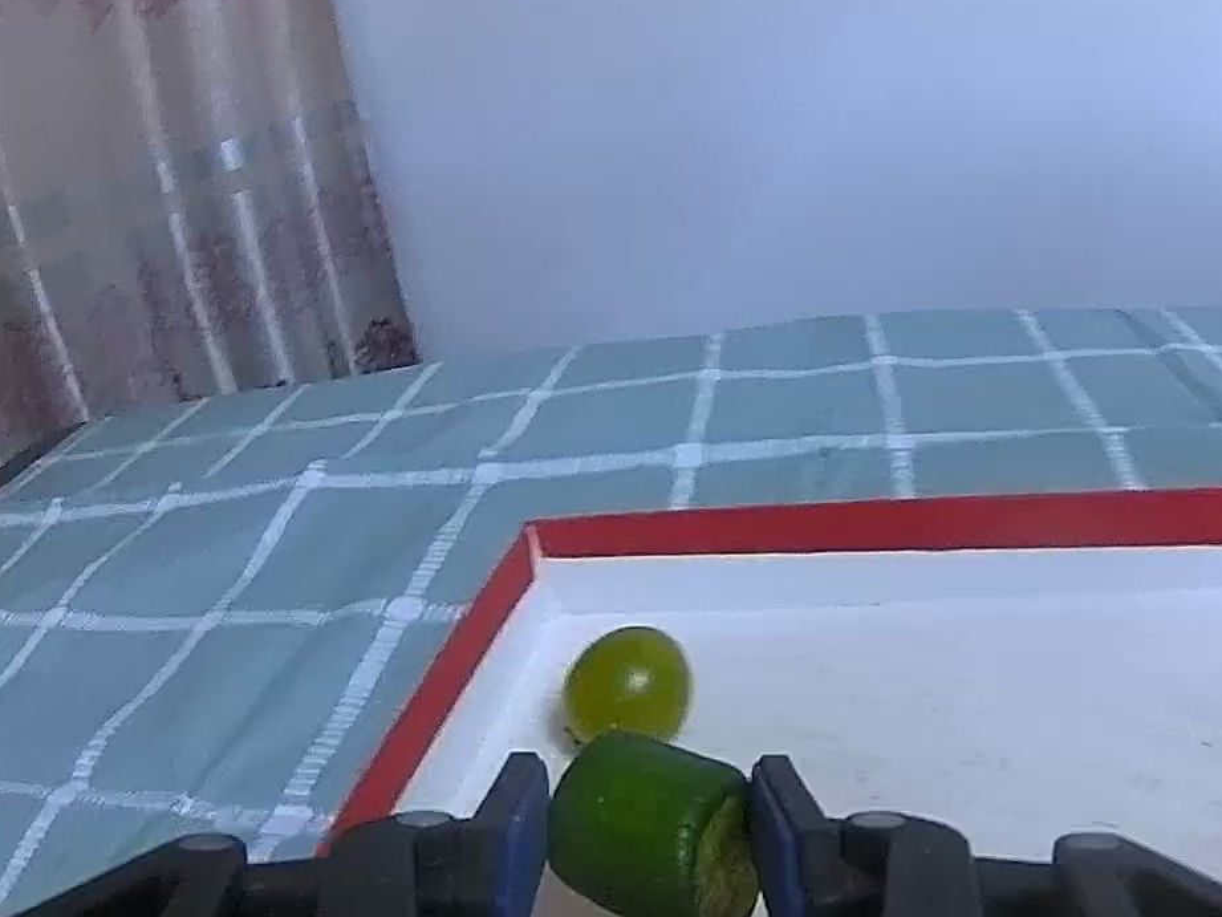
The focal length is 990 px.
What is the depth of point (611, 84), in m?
1.014
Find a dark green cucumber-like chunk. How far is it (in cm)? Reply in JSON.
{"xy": [645, 824], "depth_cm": 14.3}
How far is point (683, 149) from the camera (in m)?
1.023
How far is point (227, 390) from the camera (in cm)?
110.0
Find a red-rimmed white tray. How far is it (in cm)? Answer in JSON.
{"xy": [1182, 676], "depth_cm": 24.1}
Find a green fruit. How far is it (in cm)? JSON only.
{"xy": [629, 681], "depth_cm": 24.0}
